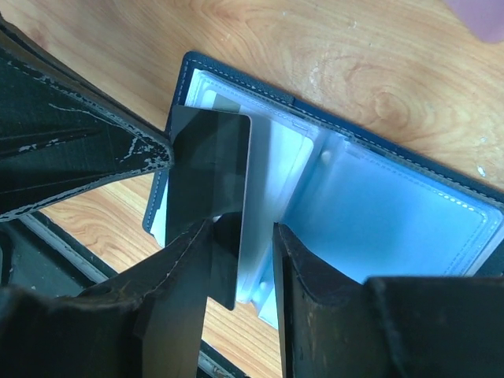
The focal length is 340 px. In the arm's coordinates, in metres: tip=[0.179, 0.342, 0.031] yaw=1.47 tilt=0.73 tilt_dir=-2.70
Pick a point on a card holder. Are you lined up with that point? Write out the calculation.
Card holder: pixel (387, 213)
Going straight down, the gripper lands at: (241, 227)
Offset right in the picture ≈ 0.058 m
Offset up in the picture ≈ 0.012 m
Picture right, in the arm's axes = (cos(yaw), sin(yaw)) = (cos(1.47), sin(1.47)) = (0.101, 0.995)
Picture up, in the arm's axes = (-sin(yaw), cos(yaw)) = (-0.995, 0.101)
Move = offset right · picture right + offset up · picture up = 0.058 · (0.101, 0.995) + 0.012 · (-0.995, 0.101) = (-0.006, 0.059) m
New position = tip + move = (0.179, 0.342) + (-0.006, 0.059) = (0.173, 0.401) m
Length of the move = √((-0.006)² + 0.059²) = 0.059 m
Lined up (within 0.02 m)? 0.059 ≥ 0.02, so no
